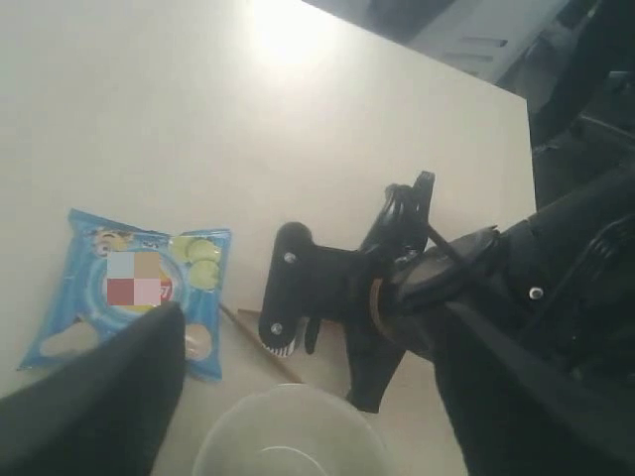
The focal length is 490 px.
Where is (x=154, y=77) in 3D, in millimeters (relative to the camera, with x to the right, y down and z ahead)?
(-178, -152, 538)

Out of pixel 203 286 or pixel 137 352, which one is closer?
pixel 137 352

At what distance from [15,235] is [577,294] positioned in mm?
382

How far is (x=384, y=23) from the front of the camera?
64.02 inches

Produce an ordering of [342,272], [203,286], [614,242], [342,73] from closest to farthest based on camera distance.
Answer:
[614,242] < [342,272] < [203,286] < [342,73]

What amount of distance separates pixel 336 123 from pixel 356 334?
0.32 metres

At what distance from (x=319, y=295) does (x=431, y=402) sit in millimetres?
149

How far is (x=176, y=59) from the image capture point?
56.8 cm

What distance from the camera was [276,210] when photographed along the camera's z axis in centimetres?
47.1

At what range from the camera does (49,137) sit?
44.6 cm

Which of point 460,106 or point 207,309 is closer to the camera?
point 207,309

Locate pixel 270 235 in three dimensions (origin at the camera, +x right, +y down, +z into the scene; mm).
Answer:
(-43, 18, 450)

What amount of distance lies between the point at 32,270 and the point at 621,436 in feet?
1.29

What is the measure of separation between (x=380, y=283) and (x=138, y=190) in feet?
0.81

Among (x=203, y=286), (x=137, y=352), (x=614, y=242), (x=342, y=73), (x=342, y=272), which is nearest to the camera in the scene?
(x=137, y=352)

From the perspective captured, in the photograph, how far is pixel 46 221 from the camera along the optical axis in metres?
0.39

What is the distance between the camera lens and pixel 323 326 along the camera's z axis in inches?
16.04

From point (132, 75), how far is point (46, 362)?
328mm

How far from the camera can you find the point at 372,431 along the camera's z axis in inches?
12.56

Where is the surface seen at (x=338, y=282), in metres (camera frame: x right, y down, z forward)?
(0.015, 0.043, 0.322)

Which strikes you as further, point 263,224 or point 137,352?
point 263,224

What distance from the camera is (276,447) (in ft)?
1.09

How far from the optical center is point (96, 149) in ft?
1.49
